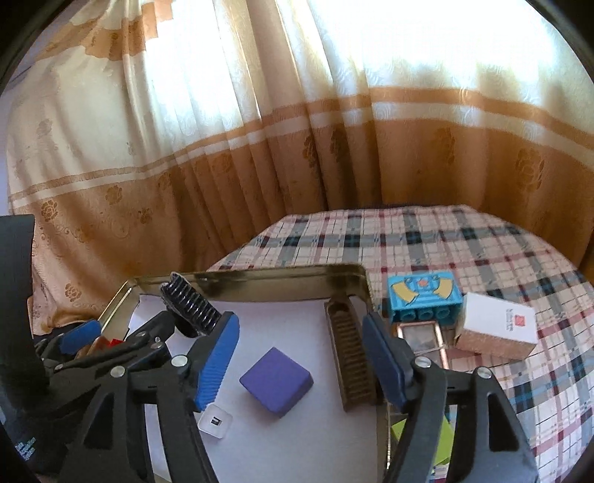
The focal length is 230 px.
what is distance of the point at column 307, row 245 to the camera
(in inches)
Approx. 11.8 in.
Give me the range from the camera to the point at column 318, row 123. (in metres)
Approx. 0.450 m.
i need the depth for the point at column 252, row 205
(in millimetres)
Approx. 748 mm.
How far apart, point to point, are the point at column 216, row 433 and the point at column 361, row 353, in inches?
Approx. 4.8 in.
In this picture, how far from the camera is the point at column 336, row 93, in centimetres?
Approx. 38.1 cm.
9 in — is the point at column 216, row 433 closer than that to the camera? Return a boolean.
True
